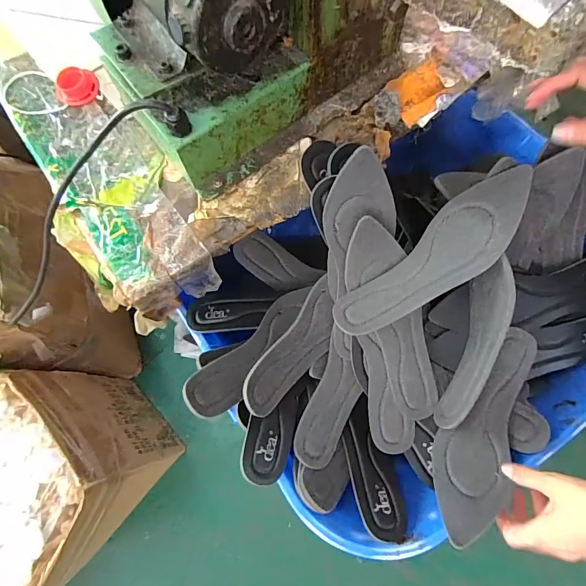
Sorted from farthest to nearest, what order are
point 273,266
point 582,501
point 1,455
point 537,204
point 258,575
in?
point 258,575 → point 1,455 → point 273,266 → point 537,204 → point 582,501

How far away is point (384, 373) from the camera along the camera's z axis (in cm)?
46.4

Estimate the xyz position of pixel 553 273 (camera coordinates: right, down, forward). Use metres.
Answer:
(0.330, -0.025, 0.474)

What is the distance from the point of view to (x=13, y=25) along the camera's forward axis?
54.8 cm

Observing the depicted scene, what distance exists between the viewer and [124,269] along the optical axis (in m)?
0.386

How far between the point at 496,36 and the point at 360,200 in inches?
7.26

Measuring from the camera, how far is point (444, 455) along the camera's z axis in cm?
43.9

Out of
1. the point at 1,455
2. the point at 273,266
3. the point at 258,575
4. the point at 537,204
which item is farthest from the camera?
the point at 258,575

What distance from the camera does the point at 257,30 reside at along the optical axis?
28.8 centimetres

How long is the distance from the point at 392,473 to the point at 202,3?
52.2 cm

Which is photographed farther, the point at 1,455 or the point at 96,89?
the point at 1,455

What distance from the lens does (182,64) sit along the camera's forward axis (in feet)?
1.113

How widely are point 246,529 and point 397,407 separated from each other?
0.630 metres

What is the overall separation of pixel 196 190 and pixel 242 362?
0.202 meters

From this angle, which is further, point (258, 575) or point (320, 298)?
point (258, 575)

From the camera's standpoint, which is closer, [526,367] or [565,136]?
[565,136]

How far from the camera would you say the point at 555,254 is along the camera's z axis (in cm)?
47.2

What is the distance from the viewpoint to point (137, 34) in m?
0.352

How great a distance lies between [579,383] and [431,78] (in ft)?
1.378

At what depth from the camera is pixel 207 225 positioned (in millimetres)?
405

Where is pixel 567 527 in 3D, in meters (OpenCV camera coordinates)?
(0.248, 0.212, 0.339)

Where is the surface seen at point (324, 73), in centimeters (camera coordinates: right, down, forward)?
(3.4, -23.5, 40.3)

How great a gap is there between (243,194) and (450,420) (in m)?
0.341
